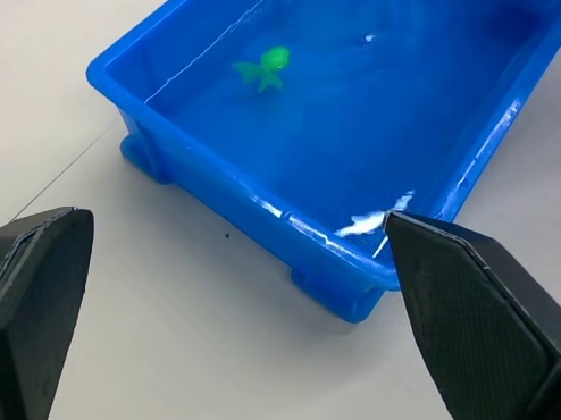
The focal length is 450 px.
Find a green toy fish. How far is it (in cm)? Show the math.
Location: (277, 57)
Edges: (243, 81), (288, 63)
Span in the image = √((288 − 243)² + (81 − 63)²) = 48 px
Actual span ≈ 3.0 cm
Depth = focal length × actual span / span in the image = 450 × 3.0 / 48 = 28.1 cm
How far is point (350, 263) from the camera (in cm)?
17.3
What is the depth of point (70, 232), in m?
0.081
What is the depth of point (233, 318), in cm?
23.1
